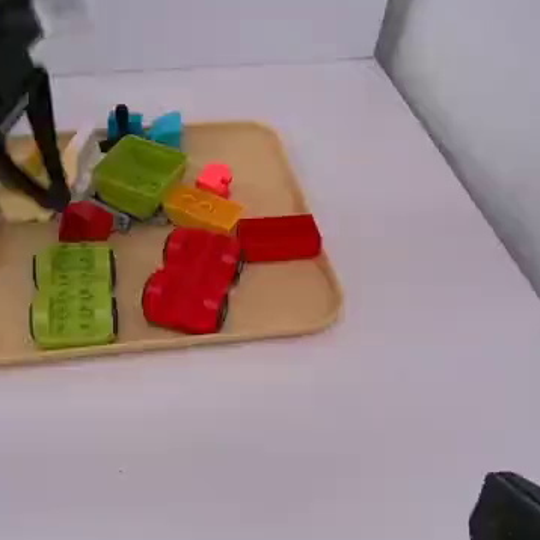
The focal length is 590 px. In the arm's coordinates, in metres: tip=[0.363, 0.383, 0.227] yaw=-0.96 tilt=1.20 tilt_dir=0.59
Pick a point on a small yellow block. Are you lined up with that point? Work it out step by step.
Small yellow block: pixel (189, 205)
Spot straight below the gripper: below the picture
Gap right in the picture ≈ 0.004 m
Gap up in the picture ≈ 0.353 m
Picture right, in the arm's axes = (cos(yaw), sin(yaw)) = (cos(-0.96), sin(-0.96)) = (0.574, -0.819)
Picture up, in the arm's axes = (-sin(yaw), cos(yaw)) = (0.819, 0.574)
Move = gap right * picture right + gap up * picture up = 0.004 * (0.574, -0.819) + 0.353 * (0.819, 0.574) = (0.291, 0.199) m
Target = tip + move = (0.363, 0.383) + (0.291, 0.199) = (0.654, 0.582) m
Length of the move = sqrt(0.291^2 + 0.199^2) = 0.353 m
Lined up (within 0.02 m)? 0.353 >= 0.02, so no
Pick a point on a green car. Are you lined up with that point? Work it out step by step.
Green car: pixel (73, 314)
Spot straight below the gripper: below the picture
Gap right in the picture ≈ -0.079 m
Gap up in the picture ≈ 0.237 m
Picture right, in the arm's axes = (cos(yaw), sin(yaw)) = (cos(-0.96), sin(-0.96)) = (0.574, -0.819)
Picture up, in the arm's axes = (-sin(yaw), cos(yaw)) = (0.819, 0.574)
Move = gap right * picture right + gap up * picture up = -0.079 * (0.574, -0.819) + 0.237 * (0.819, 0.574) = (0.149, 0.201) m
Target = tip + move = (0.363, 0.383) + (0.149, 0.201) = (0.512, 0.584) m
Length of the move = sqrt(0.149^2 + 0.201^2) = 0.250 m
Lined up (within 0.02 m)? 0.250 >= 0.02, so no
